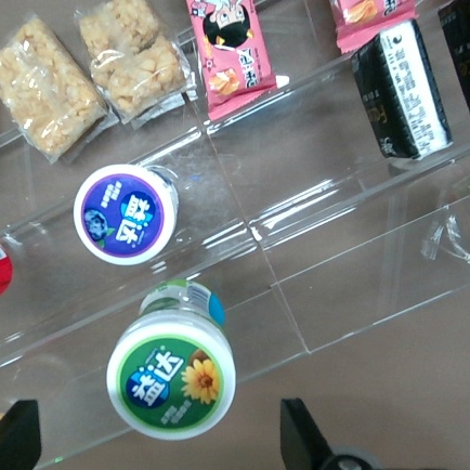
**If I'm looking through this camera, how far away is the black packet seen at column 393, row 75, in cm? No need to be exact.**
23

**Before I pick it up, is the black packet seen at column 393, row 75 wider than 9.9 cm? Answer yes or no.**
No

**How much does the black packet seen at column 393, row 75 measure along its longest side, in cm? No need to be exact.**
7

